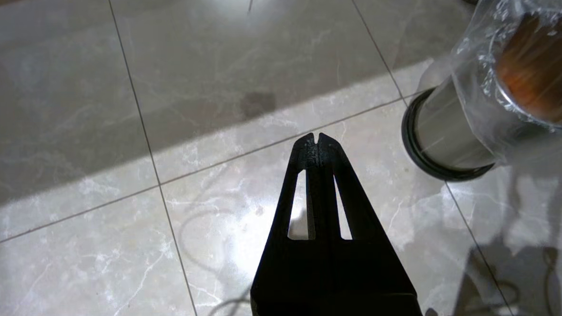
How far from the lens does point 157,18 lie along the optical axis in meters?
0.827

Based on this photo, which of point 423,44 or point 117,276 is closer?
point 117,276

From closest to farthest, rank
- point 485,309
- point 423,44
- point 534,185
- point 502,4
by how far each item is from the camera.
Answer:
1. point 502,4
2. point 485,309
3. point 534,185
4. point 423,44

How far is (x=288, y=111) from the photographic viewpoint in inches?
29.58

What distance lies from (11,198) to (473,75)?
939mm

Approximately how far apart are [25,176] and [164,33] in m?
0.468

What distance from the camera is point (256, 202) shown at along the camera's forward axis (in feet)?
2.257

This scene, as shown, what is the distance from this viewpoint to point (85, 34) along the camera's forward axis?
2.667 feet

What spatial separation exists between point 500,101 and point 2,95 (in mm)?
1042

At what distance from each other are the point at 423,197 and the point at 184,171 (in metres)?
0.542

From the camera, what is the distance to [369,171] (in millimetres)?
707

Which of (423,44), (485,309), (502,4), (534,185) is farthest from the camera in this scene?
(423,44)

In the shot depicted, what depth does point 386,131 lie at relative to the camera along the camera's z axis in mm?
734

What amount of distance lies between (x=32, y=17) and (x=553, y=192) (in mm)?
1355

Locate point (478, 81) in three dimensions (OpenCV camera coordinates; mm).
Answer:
(284, -110, 438)

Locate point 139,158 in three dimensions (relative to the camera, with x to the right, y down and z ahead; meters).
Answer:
(-0.322, 0.002, 0.716)

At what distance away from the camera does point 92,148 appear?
0.724m

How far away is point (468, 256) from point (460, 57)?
429 millimetres

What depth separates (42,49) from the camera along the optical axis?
802mm

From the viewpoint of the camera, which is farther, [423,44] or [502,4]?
[423,44]

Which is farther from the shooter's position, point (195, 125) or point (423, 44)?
point (423, 44)

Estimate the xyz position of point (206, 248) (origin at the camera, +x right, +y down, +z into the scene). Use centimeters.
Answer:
(-15.9, 19.2, 66.0)

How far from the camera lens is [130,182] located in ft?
2.301
